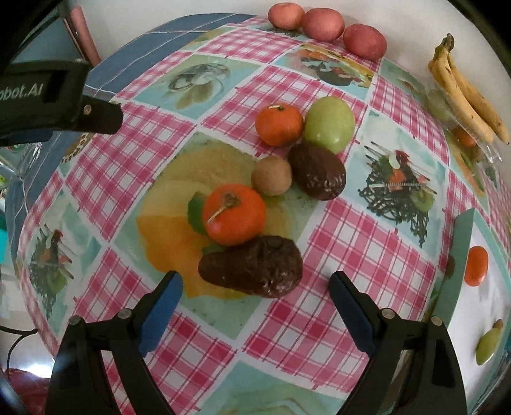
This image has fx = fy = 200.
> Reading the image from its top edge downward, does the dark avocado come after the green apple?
yes
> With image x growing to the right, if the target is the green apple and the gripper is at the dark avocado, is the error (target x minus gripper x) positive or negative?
positive
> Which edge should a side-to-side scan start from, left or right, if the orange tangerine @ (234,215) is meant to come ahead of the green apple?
left
